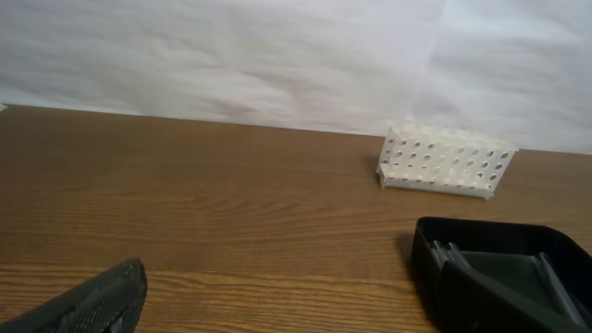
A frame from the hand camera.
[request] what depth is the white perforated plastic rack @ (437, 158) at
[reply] 46.9 centimetres.
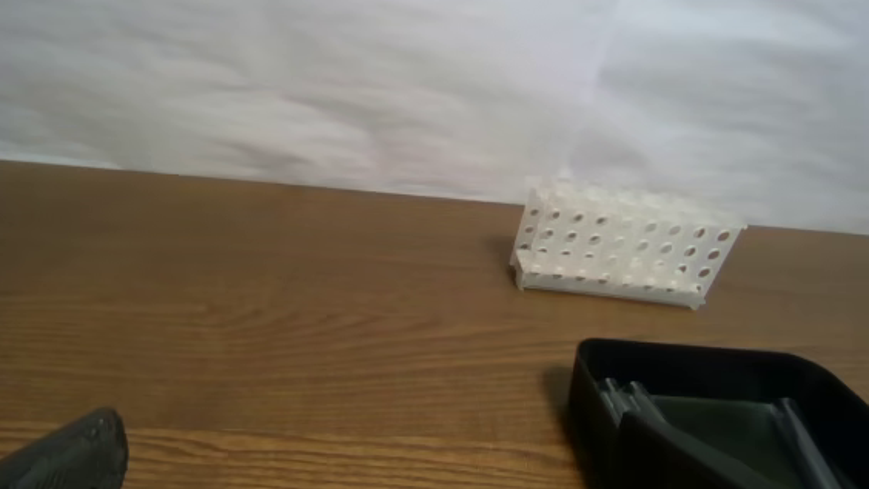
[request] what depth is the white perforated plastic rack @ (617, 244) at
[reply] 47.2 centimetres.
